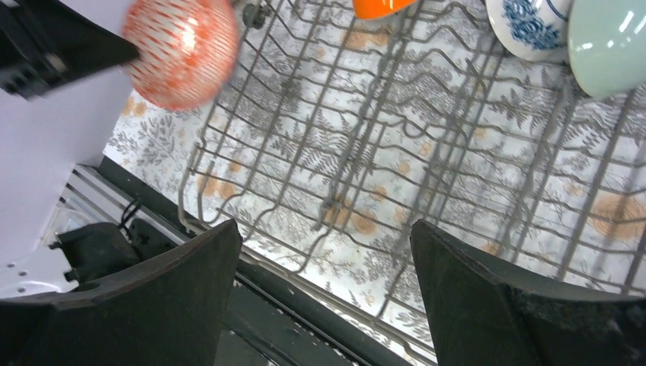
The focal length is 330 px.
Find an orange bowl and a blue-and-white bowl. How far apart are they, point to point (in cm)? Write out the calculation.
Orange bowl: pixel (180, 30), depth: about 28.5 cm
Blue-and-white bowl: pixel (528, 22), depth: about 30.2 cm
Gap in the image plane: about 31.5 cm
Depth gap = 30.2 - 28.5 = 1.7 cm
Total distance = sqrt(gap in the image plane^2 + depth gap^2) = sqrt(31.5^2 + 1.7^2) = 31.5 cm
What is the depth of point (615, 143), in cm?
31.9
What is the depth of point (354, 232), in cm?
41.0
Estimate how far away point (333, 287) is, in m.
0.409
